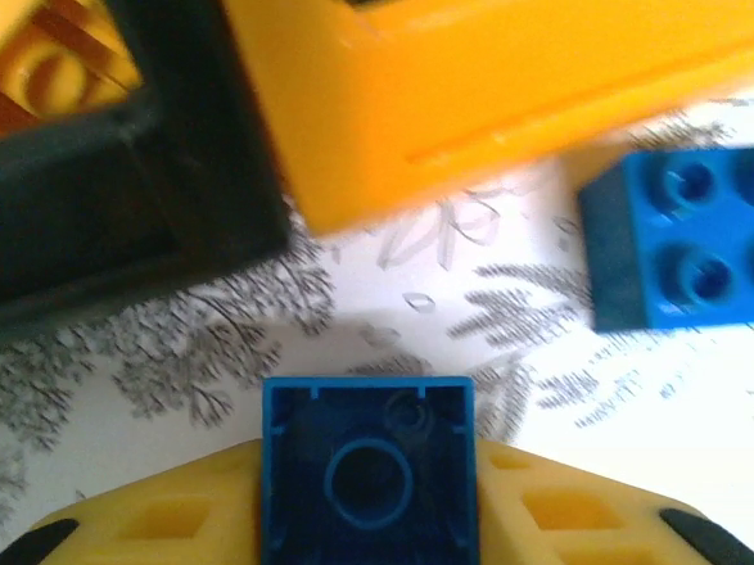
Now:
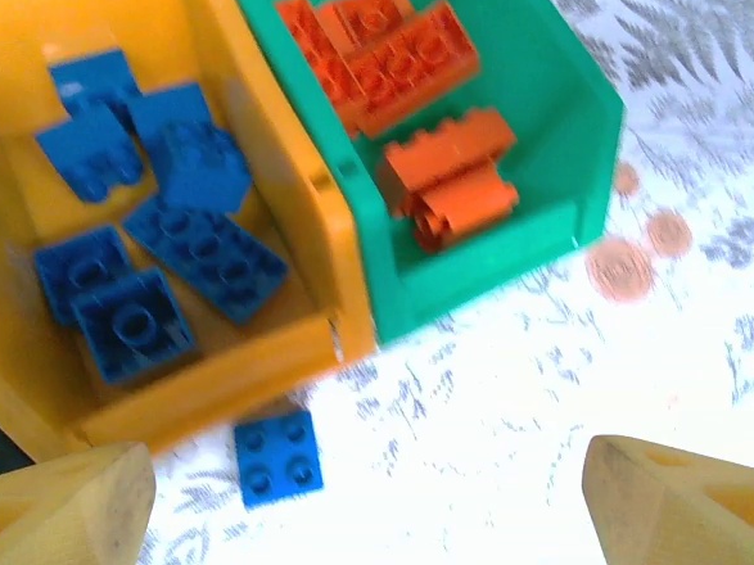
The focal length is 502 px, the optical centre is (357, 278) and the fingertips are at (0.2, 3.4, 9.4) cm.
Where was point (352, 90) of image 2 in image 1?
out of view
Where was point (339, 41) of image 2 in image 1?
out of view
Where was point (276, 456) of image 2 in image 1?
[733, 227]
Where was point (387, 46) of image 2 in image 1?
out of view
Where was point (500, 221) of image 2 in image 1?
out of view
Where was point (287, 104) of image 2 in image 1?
out of view
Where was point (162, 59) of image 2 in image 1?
out of view
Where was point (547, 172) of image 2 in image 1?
out of view
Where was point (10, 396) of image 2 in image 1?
out of view
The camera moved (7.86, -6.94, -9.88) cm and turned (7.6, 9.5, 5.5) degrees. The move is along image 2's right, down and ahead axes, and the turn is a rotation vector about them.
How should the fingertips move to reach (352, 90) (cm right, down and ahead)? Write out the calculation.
Match in image 1: out of view, so can't triangulate
Estimated depth ≈ 22.3 cm
Right of the camera = (x − centre x) × depth ÷ focal length = (352 − 357) × 22.3 ÷ 502 = -0.2 cm
Down from the camera = (y − centre y) × depth ÷ focal length = (90 − 278) × 22.3 ÷ 502 = -8.4 cm
Offset = (right, down, depth) − fingertips = (-0.2, -8.4, 22.3) − (0.2, 3.4, 9.4) = (-0.4, -11.8, 12.9) cm
Would the fingertips close on that exact spot? no
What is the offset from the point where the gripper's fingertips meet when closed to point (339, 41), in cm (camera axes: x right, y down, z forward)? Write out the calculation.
Match in image 1: out of view, so can't triangulate
Estimated depth ≈ 25.0 cm
Right of the camera = (x − centre x) × depth ÷ focal length = (339 − 357) × 25.0 ÷ 502 = -0.9 cm
Down from the camera = (y − centre y) × depth ÷ focal length = (41 − 278) × 25.0 ÷ 502 = -11.8 cm
Offset = (right, down, depth) − fingertips = (-0.9, -11.8, 25.0) − (0.2, 3.4, 9.4) = (-1.1, -15.2, 15.6) cm
Would the fingertips close on that exact spot? no
